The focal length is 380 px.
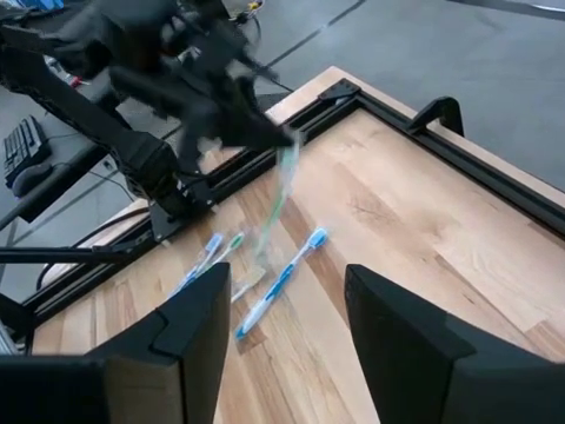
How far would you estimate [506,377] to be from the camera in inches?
1.93

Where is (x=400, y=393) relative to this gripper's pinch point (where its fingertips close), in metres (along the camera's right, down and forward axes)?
(0.021, 0.016, -0.034)

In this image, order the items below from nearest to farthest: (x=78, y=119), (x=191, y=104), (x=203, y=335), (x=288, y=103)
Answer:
(x=203, y=335) < (x=191, y=104) < (x=78, y=119) < (x=288, y=103)

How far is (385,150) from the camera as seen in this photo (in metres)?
0.587

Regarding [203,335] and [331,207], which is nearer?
[203,335]

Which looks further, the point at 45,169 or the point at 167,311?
the point at 45,169

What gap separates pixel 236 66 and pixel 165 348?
14.39 inches

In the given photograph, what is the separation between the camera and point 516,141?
62.74 inches

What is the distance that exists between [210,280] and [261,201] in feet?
1.775

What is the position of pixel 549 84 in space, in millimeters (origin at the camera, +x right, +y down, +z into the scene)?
(1132, -545, 1712)

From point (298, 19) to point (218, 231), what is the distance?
3.242 m

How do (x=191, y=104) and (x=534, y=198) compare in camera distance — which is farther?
(x=534, y=198)

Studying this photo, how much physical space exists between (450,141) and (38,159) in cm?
102.7

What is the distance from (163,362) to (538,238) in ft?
1.486

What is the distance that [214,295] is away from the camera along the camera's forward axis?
82 mm

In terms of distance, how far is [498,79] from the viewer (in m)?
1.863

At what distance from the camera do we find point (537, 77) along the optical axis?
1771mm

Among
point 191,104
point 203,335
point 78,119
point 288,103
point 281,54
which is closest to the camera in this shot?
point 203,335

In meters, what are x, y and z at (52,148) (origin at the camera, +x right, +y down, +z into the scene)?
(-0.664, -0.182, 1.047)

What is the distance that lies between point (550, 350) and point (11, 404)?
0.416 m

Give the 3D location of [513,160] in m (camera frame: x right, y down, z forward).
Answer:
(0.884, -0.197, 1.531)

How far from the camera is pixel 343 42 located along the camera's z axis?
2741 millimetres

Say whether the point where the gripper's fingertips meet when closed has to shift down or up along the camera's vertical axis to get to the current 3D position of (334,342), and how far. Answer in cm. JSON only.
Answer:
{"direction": "down", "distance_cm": 12.6}

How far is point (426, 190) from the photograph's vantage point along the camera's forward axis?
510mm

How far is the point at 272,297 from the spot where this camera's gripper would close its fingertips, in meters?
0.397

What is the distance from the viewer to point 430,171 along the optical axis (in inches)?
20.74

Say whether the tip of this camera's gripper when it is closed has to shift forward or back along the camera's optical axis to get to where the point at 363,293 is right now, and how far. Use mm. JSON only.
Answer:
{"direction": "back", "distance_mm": 18}
